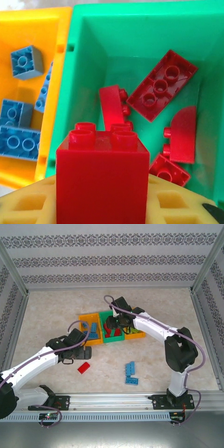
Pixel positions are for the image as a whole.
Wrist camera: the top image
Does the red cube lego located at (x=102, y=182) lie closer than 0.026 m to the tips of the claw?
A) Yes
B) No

B

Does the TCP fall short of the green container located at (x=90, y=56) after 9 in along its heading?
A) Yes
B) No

B

